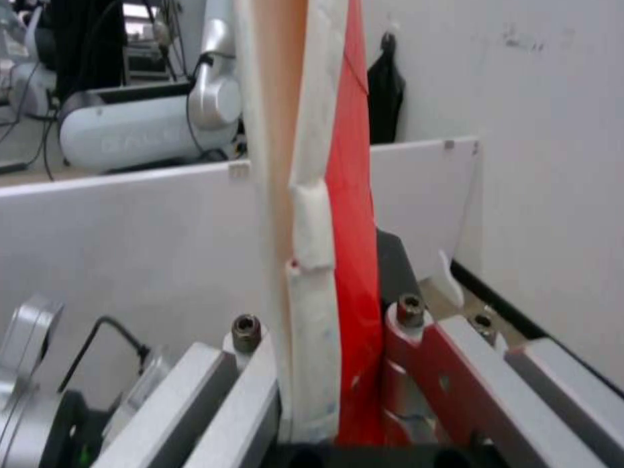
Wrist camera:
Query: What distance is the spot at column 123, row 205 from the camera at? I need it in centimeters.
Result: Approx. 59.1 centimeters.
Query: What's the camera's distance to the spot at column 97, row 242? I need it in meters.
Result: Approx. 0.588 meters.
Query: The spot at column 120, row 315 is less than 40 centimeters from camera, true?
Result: No.
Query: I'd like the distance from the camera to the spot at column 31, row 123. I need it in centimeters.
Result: Approx. 182.6 centimeters.
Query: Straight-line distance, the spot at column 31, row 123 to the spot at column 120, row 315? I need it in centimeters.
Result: Approx. 178.8 centimeters.
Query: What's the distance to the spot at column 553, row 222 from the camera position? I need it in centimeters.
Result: Approx. 96.1 centimeters.
